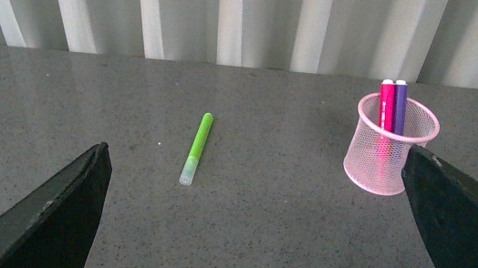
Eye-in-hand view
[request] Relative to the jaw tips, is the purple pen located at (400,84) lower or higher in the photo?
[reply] higher
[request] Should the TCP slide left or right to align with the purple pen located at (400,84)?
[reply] right
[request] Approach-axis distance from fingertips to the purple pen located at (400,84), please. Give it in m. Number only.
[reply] 0.315
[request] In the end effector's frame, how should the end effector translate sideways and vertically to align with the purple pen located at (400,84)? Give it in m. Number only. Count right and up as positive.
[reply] (0.218, -0.160)
